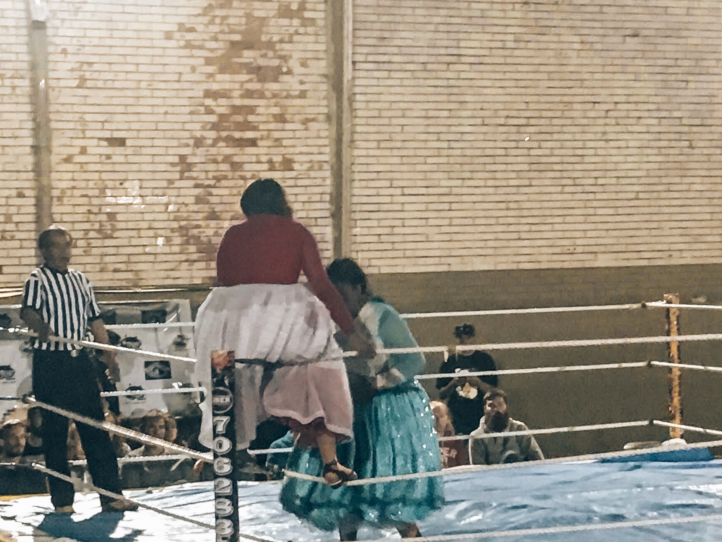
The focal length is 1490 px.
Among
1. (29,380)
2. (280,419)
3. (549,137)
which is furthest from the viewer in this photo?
(549,137)

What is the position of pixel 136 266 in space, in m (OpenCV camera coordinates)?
(-1.79, -0.04, 12.12)

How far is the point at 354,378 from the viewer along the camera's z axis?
19.2 ft

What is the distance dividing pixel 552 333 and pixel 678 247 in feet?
5.04

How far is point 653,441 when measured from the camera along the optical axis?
1297 centimetres

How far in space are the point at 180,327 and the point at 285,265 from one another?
5944 mm

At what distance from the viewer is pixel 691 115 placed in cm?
1351

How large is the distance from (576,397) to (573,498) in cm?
616

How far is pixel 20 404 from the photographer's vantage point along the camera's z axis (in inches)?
426

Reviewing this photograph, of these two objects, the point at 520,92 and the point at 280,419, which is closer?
the point at 280,419

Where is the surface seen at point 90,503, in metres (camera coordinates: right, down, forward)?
(-1.34, 1.16, 7.50)

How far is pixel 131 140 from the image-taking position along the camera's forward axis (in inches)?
475

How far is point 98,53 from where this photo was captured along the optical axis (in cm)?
1195

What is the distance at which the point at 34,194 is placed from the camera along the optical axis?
11.9 meters

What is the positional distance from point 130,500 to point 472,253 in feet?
23.8

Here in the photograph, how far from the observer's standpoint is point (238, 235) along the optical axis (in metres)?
5.54

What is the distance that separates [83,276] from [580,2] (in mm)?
7228

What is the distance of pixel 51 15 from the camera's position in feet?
38.8

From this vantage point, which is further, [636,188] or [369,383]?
[636,188]

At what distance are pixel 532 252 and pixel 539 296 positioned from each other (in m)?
0.39

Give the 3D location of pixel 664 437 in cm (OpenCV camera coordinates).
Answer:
(276, 152, 1341)

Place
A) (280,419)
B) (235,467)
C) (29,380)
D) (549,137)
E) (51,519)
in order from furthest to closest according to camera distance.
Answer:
1. (549,137)
2. (29,380)
3. (51,519)
4. (280,419)
5. (235,467)

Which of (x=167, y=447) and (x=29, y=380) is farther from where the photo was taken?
(x=29, y=380)
